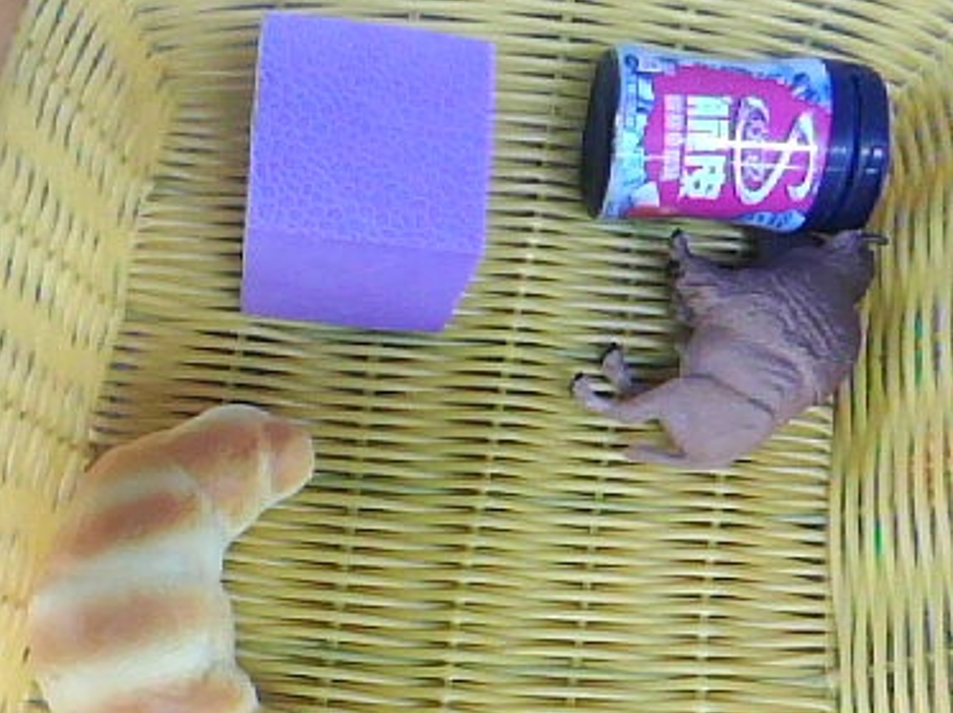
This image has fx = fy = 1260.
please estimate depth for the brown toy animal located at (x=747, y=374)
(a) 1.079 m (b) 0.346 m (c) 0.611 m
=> b
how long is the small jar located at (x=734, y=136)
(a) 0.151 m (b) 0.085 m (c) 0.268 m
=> b
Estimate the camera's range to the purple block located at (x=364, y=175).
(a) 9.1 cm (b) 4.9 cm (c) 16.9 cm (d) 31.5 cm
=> d
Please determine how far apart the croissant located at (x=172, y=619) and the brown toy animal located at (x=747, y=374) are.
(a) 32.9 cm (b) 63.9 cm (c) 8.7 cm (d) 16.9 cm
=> d
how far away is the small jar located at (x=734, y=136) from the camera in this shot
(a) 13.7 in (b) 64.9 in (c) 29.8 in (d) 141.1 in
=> a
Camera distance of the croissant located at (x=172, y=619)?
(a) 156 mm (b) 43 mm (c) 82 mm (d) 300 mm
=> d
